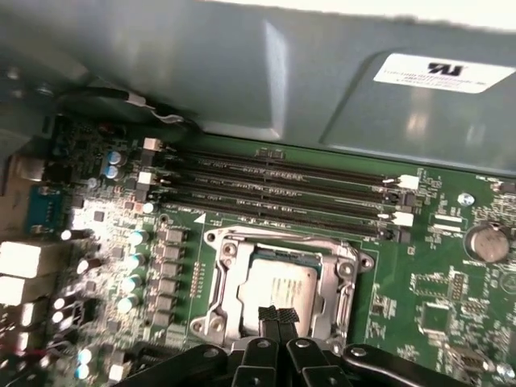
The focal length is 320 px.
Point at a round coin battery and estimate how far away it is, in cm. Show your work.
Location: (489, 243)
Opposite edges: (486, 222), (486, 262)
Size in the image = 262 - 222 = 40 px
Actual size: about 2.3 cm
Distance = focal length * actual size / size in the image = 320 * 2.3 / 40 = 18.4 cm
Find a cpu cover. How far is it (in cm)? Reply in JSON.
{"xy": [339, 267], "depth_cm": 18.6}
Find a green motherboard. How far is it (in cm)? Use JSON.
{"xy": [435, 299], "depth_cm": 18.7}
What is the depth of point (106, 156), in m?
0.205
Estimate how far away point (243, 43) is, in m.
0.089
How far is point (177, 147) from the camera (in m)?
0.200
